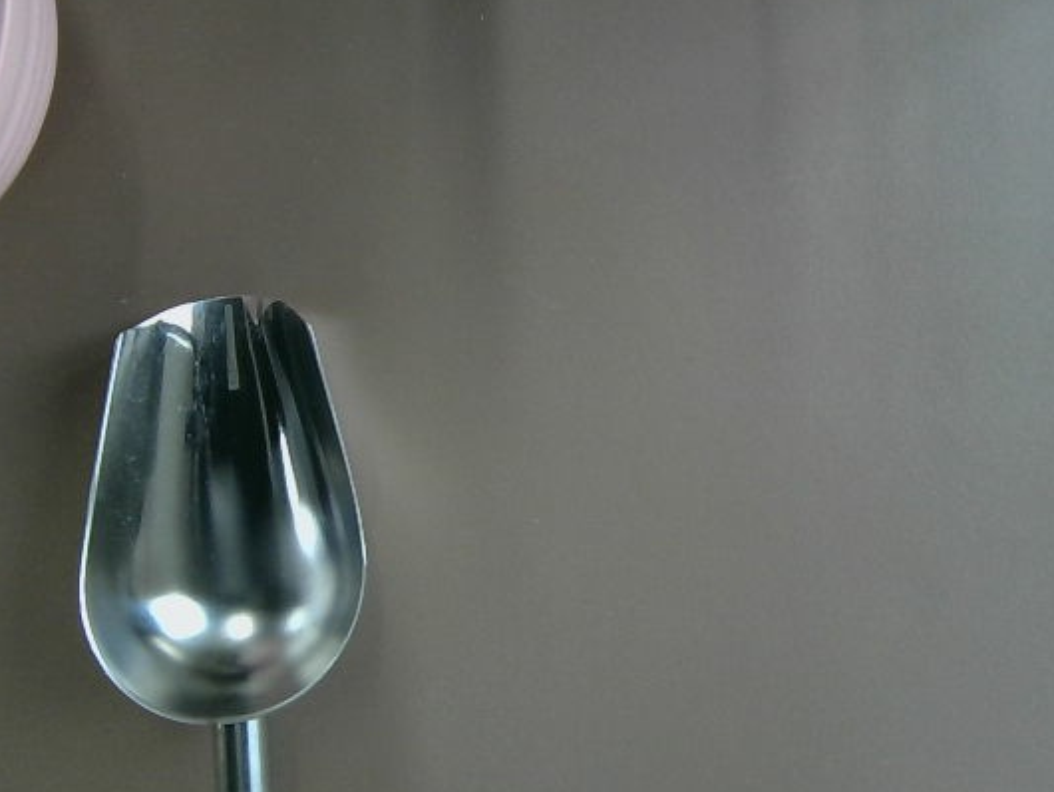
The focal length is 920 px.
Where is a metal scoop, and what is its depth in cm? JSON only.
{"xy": [225, 544], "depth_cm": 33.7}
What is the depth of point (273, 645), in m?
0.334
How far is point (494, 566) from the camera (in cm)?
36.9
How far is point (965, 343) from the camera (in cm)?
37.7
